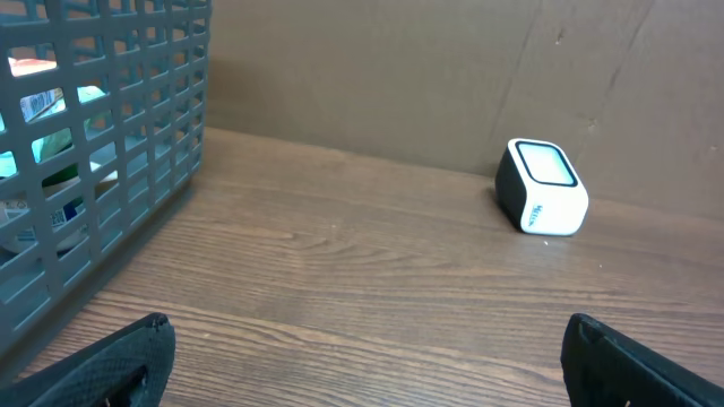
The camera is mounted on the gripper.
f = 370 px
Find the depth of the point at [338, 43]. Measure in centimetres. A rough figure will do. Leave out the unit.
55

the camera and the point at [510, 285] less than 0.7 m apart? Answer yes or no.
yes

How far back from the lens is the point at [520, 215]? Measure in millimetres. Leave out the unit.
474

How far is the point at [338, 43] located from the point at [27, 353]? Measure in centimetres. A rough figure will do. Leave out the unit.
50

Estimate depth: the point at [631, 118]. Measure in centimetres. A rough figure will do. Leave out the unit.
56

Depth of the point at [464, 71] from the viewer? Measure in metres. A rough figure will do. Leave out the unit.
0.55

